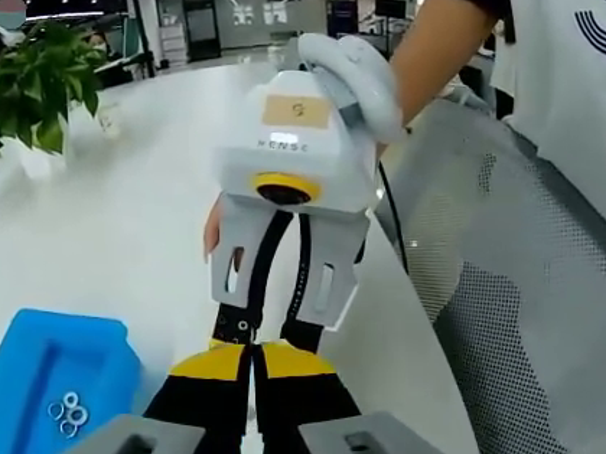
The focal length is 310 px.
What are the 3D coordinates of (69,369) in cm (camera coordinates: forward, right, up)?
(18.9, -19.7, -13.4)

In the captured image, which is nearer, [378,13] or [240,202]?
[240,202]

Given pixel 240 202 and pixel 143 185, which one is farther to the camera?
pixel 143 185

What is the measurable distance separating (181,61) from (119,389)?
6.390m

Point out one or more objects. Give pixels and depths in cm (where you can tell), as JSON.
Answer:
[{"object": "mesh chair", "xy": [531, 337]}, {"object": "potted plant", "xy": [29, 92], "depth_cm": 31.5}]

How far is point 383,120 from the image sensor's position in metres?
0.117

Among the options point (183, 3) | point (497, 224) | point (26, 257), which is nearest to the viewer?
point (497, 224)

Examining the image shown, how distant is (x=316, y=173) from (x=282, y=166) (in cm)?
1.3

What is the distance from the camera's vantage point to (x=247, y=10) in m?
4.806

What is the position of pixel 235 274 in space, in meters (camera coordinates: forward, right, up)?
(0.171, -0.038, -0.028)

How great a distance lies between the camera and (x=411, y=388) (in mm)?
205

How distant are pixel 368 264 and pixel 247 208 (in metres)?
0.185

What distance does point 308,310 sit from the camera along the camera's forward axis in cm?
16.0

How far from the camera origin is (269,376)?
87mm

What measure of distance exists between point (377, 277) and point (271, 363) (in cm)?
21.9

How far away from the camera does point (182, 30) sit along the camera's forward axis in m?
4.786

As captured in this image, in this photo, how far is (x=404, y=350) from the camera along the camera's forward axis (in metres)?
0.233

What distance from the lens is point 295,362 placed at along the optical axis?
100 mm
